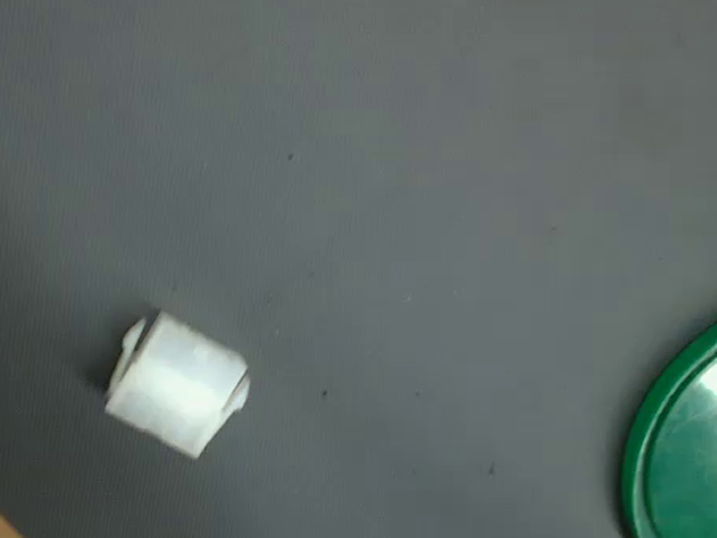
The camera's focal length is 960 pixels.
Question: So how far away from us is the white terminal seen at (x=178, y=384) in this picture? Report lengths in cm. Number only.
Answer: 21.9

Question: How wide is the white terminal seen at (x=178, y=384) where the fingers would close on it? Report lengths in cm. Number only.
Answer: 3.0

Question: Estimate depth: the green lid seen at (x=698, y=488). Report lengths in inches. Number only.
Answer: 9.7

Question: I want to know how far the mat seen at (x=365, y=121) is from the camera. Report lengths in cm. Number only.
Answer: 21.8

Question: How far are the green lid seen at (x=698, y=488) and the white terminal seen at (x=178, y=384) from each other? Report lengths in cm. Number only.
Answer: 13.7

